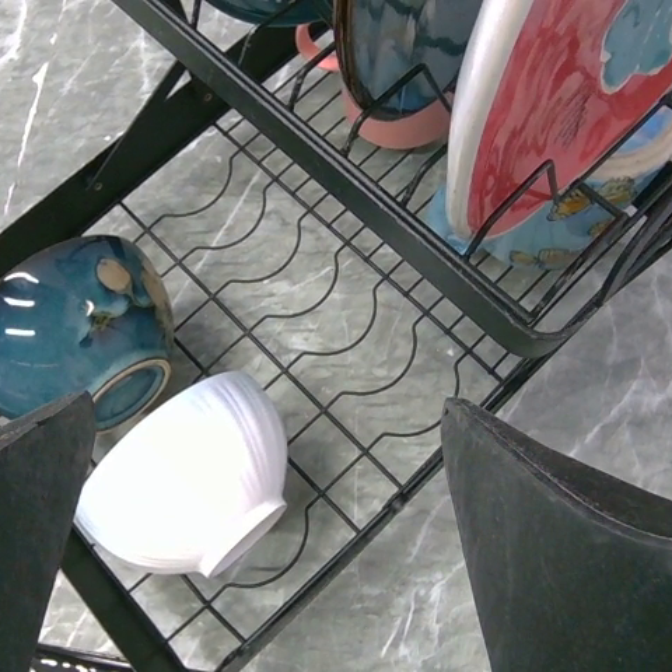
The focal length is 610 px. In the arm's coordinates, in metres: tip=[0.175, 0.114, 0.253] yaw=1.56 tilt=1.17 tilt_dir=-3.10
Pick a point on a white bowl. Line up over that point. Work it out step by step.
White bowl: at (182, 490)
Where the gripper would land: (329, 477)
Error right in the picture: about -0.061 m
Error up in the picture: about -0.014 m
Picture right, in the arm's axes = (cos(yaw), sin(yaw)) = (cos(1.56), sin(1.56)) = (0.011, 1.000)
Picture up, in the arm's axes = (-sin(yaw), cos(yaw)) = (-1.000, 0.011)
Move = error right * picture right + error up * picture up = -0.061 * (0.011, 1.000) + (-0.014) * (-1.000, 0.011) = (0.013, -0.061) m
New position = tip + move = (0.175, 0.114) + (0.013, -0.061) = (0.188, 0.053) m
Length of the move = sqrt(0.013^2 + (-0.061)^2) = 0.062 m
Lined up already (within 0.02 m)? 0.062 >= 0.02, so no
